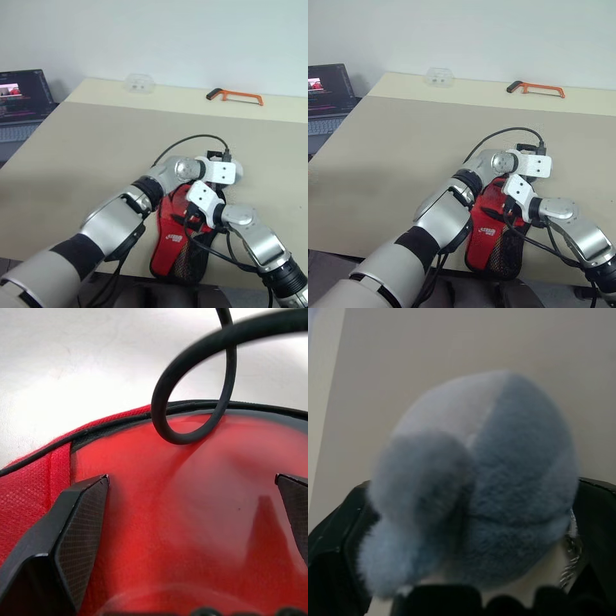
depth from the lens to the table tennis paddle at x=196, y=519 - 100 mm
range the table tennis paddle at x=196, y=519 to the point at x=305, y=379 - 147 mm
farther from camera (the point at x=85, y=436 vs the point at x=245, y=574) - the point at x=85, y=436
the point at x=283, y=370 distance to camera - 181 mm
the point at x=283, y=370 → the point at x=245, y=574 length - 155 mm
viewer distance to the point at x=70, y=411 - 146 mm
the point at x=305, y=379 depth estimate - 177 mm
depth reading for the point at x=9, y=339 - 176 mm
